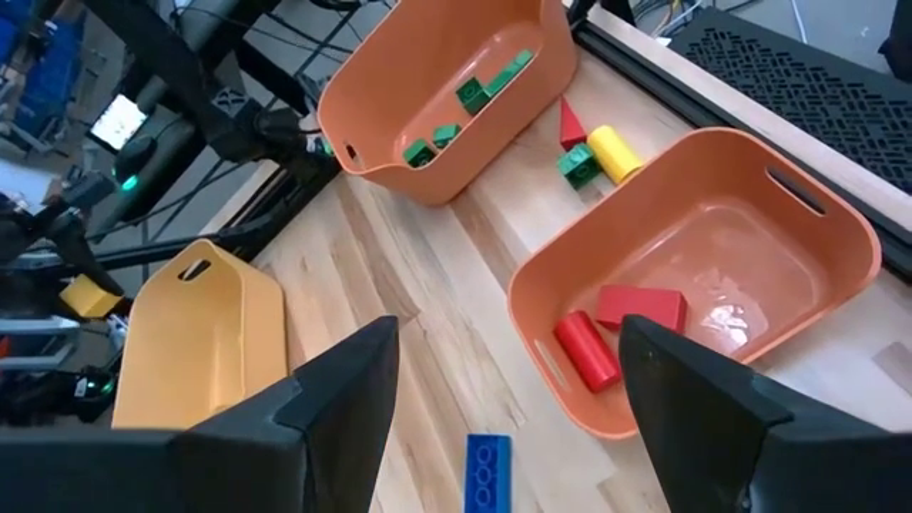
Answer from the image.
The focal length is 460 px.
[INFO] the red block at pixel (657, 304) offset from gripper (L/R): Right: 13 centimetres
[INFO] the orange bin at pixel (723, 228) L/R: Right
[INFO] range to the blue block at pixel (489, 446) from gripper tips: 31 centimetres
[INFO] fingertip plane to the red block at pixel (657, 304): 21 centimetres
[INFO] left or right the yellow block at pixel (619, 161): Right
